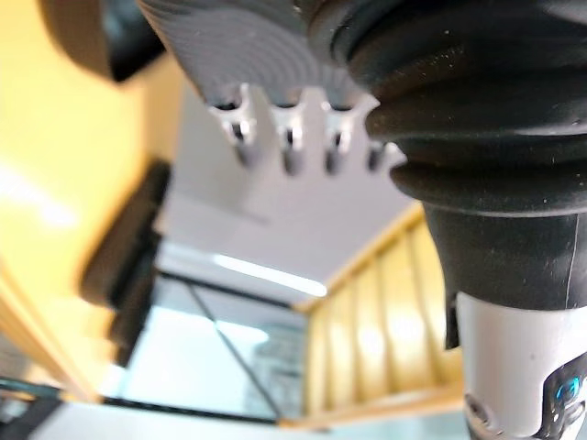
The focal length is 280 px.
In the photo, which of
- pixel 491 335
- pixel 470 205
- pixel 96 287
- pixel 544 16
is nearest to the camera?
pixel 544 16

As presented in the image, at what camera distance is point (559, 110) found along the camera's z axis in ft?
0.149

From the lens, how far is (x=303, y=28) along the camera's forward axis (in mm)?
67

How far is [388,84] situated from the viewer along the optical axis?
63 mm

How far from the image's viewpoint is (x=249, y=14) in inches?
2.54

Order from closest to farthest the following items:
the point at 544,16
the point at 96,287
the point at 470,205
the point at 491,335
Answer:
the point at 544,16 → the point at 470,205 → the point at 491,335 → the point at 96,287

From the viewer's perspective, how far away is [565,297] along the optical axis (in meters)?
0.076

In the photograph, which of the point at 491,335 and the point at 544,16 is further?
the point at 491,335

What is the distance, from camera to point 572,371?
0.086 meters

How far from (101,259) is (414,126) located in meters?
0.458

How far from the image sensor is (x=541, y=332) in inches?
3.19

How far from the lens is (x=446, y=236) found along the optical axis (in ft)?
0.276

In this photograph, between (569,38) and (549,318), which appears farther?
(549,318)

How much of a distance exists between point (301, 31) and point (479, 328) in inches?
4.00

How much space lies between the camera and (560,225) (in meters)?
0.068

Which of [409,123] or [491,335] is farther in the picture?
[491,335]

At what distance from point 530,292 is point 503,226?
2.2 centimetres

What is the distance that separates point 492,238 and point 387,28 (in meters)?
0.058

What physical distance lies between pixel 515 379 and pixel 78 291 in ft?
1.563

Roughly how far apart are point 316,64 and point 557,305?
95mm

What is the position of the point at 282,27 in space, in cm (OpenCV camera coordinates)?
(-0.5, -4.8, 6.7)

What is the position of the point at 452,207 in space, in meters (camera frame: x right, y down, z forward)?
(0.036, -0.005, 0.068)

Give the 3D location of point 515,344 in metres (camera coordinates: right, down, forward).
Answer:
(0.064, 0.035, 0.085)
